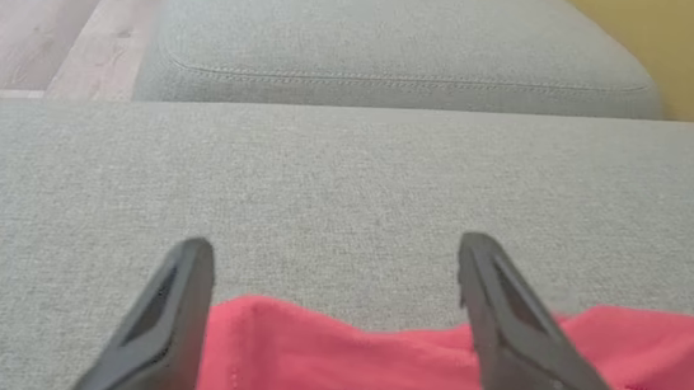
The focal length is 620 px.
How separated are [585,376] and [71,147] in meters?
0.35

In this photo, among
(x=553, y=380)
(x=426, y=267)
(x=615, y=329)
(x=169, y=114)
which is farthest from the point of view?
(x=169, y=114)

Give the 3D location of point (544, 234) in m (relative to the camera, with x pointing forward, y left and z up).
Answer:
(0.321, -0.102, -0.020)

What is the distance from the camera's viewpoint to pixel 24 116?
40.0 cm

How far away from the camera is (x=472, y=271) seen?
10.0 cm

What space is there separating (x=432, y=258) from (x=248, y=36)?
0.40 m

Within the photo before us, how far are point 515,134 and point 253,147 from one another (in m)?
0.18

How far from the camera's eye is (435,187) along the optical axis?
1.157 ft

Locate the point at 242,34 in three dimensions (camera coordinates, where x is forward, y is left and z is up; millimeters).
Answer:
(620, 105, 160)

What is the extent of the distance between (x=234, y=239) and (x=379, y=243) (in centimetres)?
7.0

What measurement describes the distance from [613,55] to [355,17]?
29.6 cm

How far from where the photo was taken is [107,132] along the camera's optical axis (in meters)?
0.39

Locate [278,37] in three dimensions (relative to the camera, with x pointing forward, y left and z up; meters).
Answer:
(0.620, 0.068, 0.157)

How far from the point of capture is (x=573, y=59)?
2.203 feet

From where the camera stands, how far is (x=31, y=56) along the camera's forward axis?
1.37 metres

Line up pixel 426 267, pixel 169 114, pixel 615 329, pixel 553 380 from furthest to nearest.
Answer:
pixel 169 114, pixel 426 267, pixel 615 329, pixel 553 380

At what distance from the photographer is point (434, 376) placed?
194mm

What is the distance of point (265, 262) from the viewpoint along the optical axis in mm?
285

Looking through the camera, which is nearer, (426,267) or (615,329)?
(615,329)

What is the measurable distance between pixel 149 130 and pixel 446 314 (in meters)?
0.23

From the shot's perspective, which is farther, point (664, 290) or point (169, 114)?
point (169, 114)

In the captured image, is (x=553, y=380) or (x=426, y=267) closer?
(x=553, y=380)

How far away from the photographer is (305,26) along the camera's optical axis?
0.64 metres
